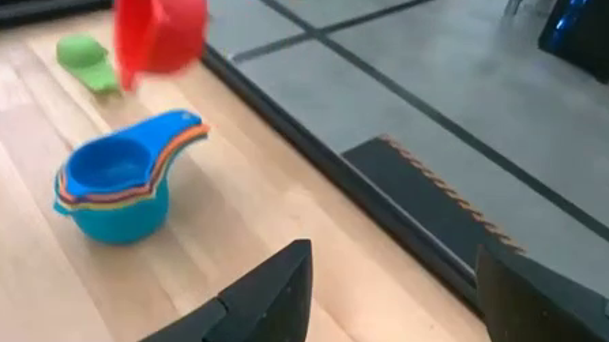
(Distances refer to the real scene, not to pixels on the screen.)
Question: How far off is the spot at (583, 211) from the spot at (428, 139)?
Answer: The straight-line distance between the spot at (428, 139) and the spot at (583, 211) is 69 centimeters.

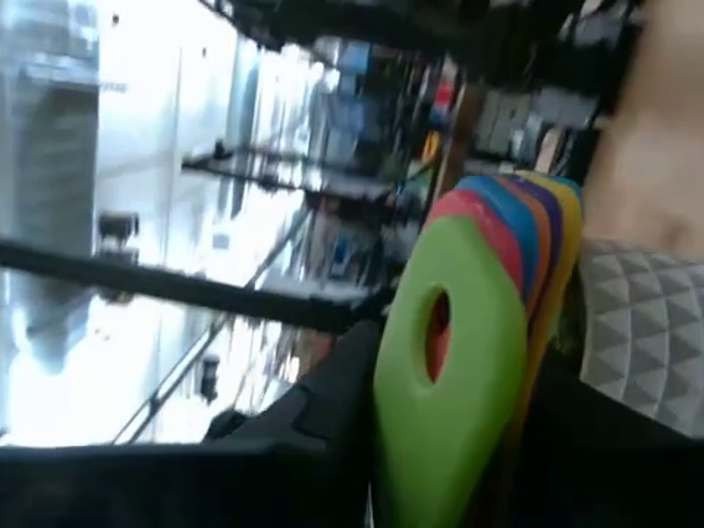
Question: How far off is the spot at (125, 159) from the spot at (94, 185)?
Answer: The straight-line distance between the spot at (94, 185) and the spot at (125, 159) is 54 centimeters.

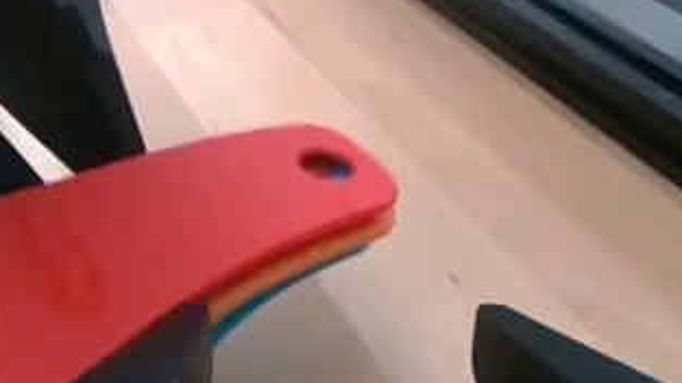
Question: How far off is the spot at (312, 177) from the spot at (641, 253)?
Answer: The straight-line distance between the spot at (641, 253) and the spot at (312, 177) is 10 centimeters.

